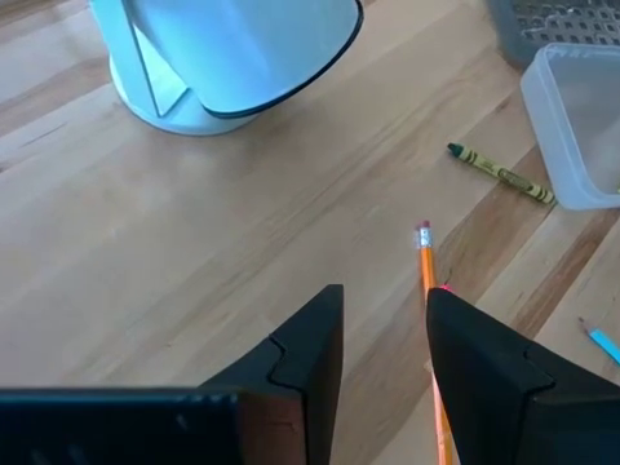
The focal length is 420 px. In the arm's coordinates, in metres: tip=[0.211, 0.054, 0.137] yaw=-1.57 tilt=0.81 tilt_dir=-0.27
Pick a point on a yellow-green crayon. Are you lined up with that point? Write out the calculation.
Yellow-green crayon: pixel (464, 154)
Spot straight below the gripper: (306, 374)
Error right in the image ≈ 0.111 m
Error up in the image ≈ 0.159 m
Image right, in the arm's axes = (cos(yaw), sin(yaw)) = (cos(-1.57), sin(-1.57)) = (0.001, -1.000)
Image up, in the arm's axes = (-sin(yaw), cos(yaw)) = (1.000, 0.001)
Move = error right × image right + error up × image up = 0.111 × (0.001, -1.000) + 0.159 × (1.000, 0.001) = (0.159, -0.111) m
Goal = tip + move = (0.211, 0.054) + (0.159, -0.111) = (0.370, -0.057) m
Distance to move = √(0.159² + (-0.111)²) = 0.194 m
Lined up (within 0.02 m)? 0.194 ≥ 0.02, so no
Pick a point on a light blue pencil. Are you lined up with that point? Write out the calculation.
Light blue pencil: pixel (597, 335)
Spot straight below the gripper: (306, 374)
Error right in the image ≈ 0.200 m
Error up in the image ≈ 0.029 m
Image right, in the arm's axes = (cos(yaw), sin(yaw)) = (cos(-1.57), sin(-1.57)) = (0.001, -1.000)
Image up, in the arm's axes = (-sin(yaw), cos(yaw)) = (1.000, 0.001)
Move = error right × image right + error up × image up = 0.200 × (0.001, -1.000) + 0.029 × (1.000, 0.001) = (0.029, -0.200) m
Goal = tip + move = (0.211, 0.054) + (0.029, -0.200) = (0.240, -0.146) m
Distance to move = √(0.029² + (-0.200)²) = 0.202 m
Lined up (within 0.02 m)? 0.202 ≥ 0.02, so no
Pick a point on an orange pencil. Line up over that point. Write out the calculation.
Orange pencil: pixel (424, 230)
Spot straight below the gripper: (306, 374)
Error right in the image ≈ 0.075 m
Error up in the image ≈ 0.094 m
Image right, in the arm's axes = (cos(yaw), sin(yaw)) = (cos(-1.57), sin(-1.57)) = (0.001, -1.000)
Image up, in the arm's axes = (-sin(yaw), cos(yaw)) = (1.000, 0.001)
Move = error right × image right + error up × image up = 0.075 × (0.001, -1.000) + 0.094 × (1.000, 0.001) = (0.094, -0.075) m
Goal = tip + move = (0.211, 0.054) + (0.094, -0.075) = (0.305, -0.021) m
Distance to move = √(0.094² + (-0.075)²) = 0.120 m
Lined up before moving (within 0.02 m)? 0.120 ≥ 0.02, so no
